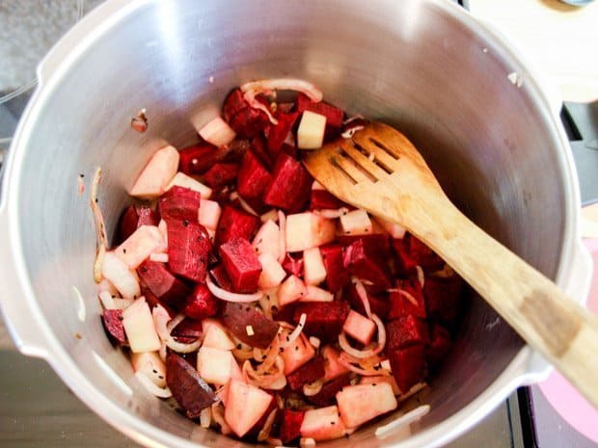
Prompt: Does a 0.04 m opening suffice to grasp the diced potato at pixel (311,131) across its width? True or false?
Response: True.

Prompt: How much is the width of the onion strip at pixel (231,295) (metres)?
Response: ~0.005 m.

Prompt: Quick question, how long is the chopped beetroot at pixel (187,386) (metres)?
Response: ~0.033 m.

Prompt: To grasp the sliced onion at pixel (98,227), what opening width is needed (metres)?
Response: ~0.005 m.

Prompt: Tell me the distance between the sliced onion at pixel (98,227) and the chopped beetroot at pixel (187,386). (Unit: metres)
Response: ~0.097 m.

